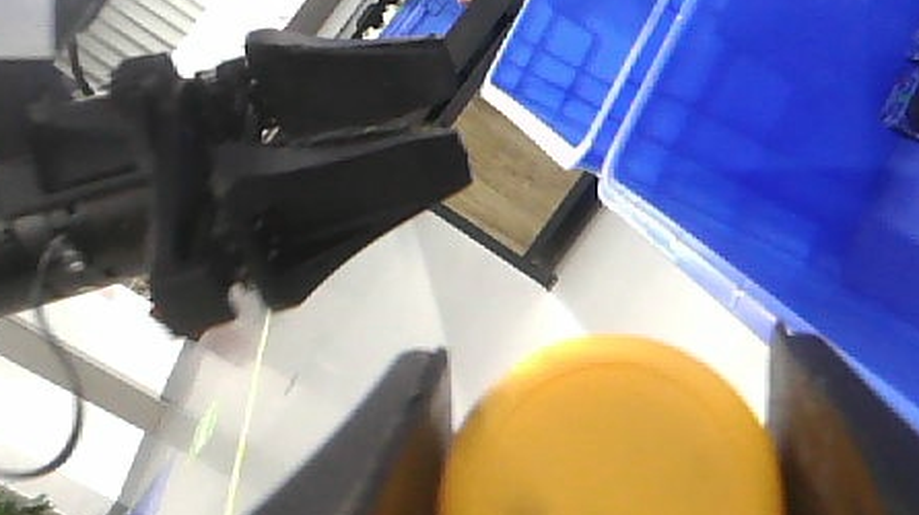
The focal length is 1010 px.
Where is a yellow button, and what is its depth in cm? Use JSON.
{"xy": [613, 505], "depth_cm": 10.3}
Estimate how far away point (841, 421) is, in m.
0.092
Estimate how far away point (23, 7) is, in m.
0.309
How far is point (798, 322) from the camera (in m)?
0.359
